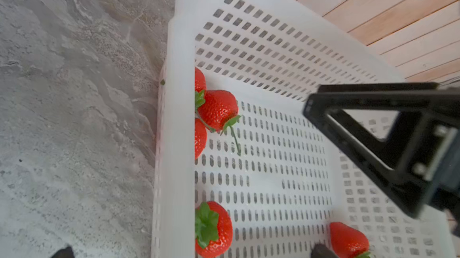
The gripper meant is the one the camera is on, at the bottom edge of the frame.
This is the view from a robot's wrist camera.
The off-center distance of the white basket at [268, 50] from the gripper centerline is seven centimetres to the right.
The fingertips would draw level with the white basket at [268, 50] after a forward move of nineteen centimetres.
